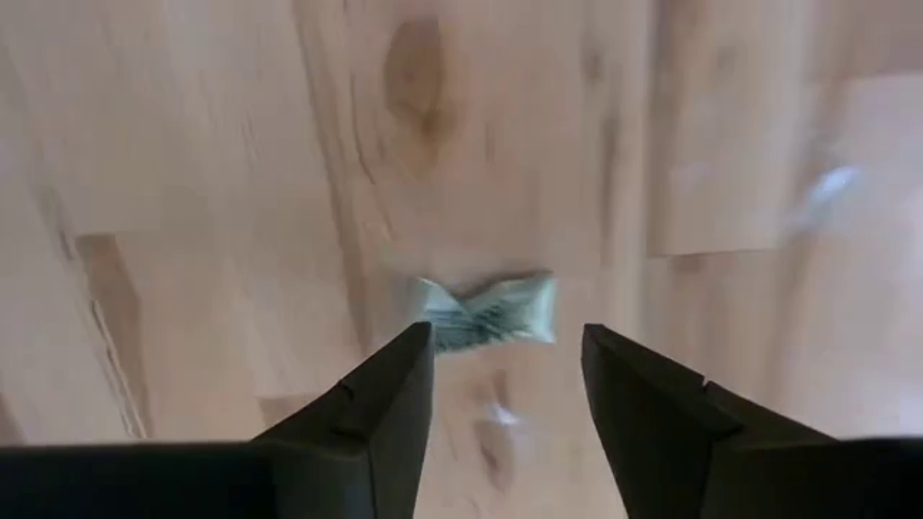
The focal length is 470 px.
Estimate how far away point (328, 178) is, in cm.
13.7
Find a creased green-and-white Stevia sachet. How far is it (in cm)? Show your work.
Pixel: (483, 313)
Opposite edges: (414, 317), (552, 309)
Span in the image = sqrt((552 - 414)^2 + (317 - 309)^2) = 138 px
Physical span ≈ 4.4 cm
Depth = focal length * physical span / span in the image = 470 * 4.4 / 138 = 15.0 cm
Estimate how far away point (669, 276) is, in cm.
14.9
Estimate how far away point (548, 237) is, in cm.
14.4
